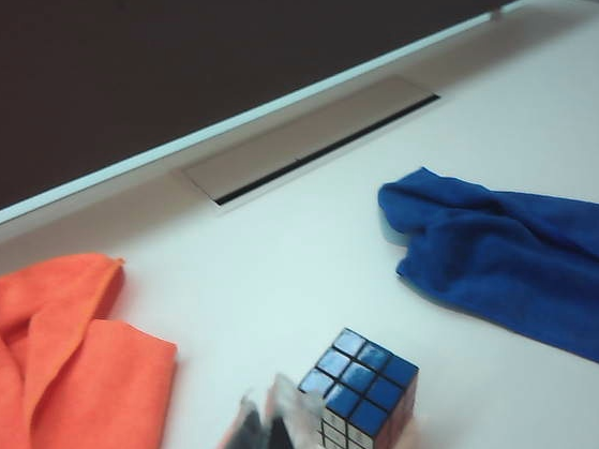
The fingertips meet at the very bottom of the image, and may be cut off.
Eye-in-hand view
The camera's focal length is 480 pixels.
- How far forward must the end effector still travel before its fingertips come level with the orange cloth at (x=66, y=387)? [cm] Return JSON.
- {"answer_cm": 19.7}
- The orange cloth at (x=66, y=387) is on the left or the right of the end effector? Return JSON.
- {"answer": "left"}
